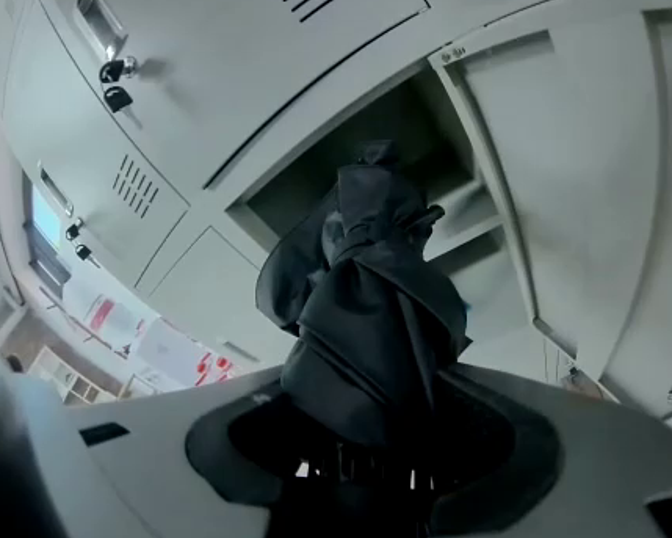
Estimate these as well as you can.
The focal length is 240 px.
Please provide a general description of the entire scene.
A gripper at the bottom of the view holds a bundle of dark fabric in front of a light-coloured metal cabinet. One compartment of the cabinet is open, while other doors are closed and have keys hanging from their locks. A window and some white items with red markings are visible in the background on the left.
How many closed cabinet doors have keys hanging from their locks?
Two doors.
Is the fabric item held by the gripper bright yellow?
No, it is not.
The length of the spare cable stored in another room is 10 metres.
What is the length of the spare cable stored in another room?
The spare cable is 10 metres long.
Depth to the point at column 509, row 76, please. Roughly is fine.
Approximately 10 centimetres
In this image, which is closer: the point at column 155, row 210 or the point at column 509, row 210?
The point at column 509, row 210
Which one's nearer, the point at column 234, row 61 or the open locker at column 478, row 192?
The point at column 234, row 61
